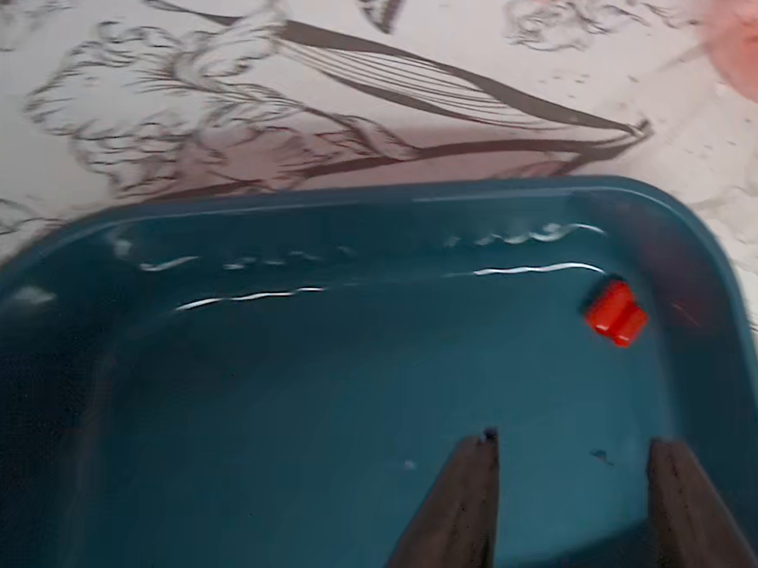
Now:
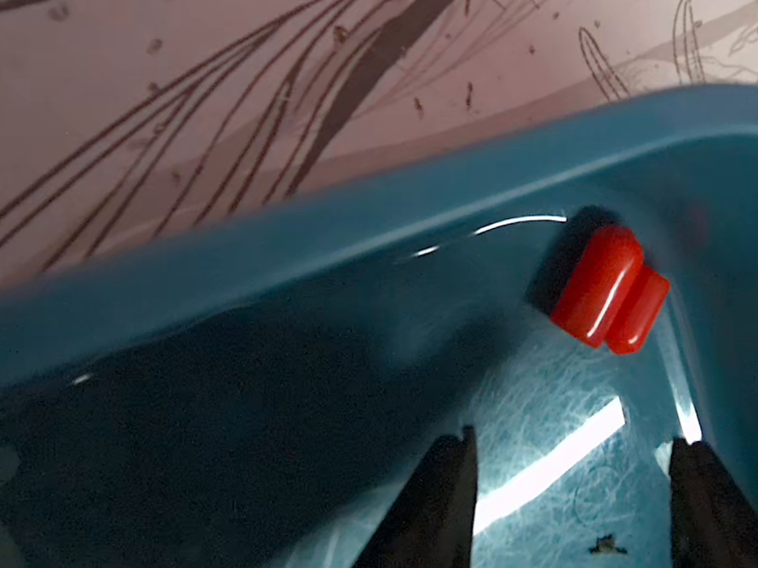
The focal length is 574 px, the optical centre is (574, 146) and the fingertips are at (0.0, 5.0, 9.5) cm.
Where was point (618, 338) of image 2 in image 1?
[616, 334]
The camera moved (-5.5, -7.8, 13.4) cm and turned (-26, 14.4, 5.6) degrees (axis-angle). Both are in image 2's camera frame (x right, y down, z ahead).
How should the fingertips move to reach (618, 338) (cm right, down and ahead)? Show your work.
Same point in image 1: (616, 334)
Lens distortion: small
Corrected for the turn = (616, 334) rotated by (26, -14.4, -5.6) degrees = (474, 69)
Shift in y = 69 - 338 = -269 px
Pixels from centre = 69 - 146 = -77 px
Depth = (focal length * move down - pixels from centre * move ahead) / shift = (574 * (-7.8) - (-77) * 13.4) / (-269) = (-4477.2 - (-1031.8)) / (-269) = -3445.4 / (-269) = 12.8 cm
Right of the camera ~ 1.0 cm
Down from the camera ~ 4.0 cm
From the fingertips = (right, down, depth) - fingertips = (1.0, 4.0, 12.8) - (0.0, 5.0, 9.5) = (1.0, -1.0, 3.3) cm
If I closed now, would that point be between the fingertips? no
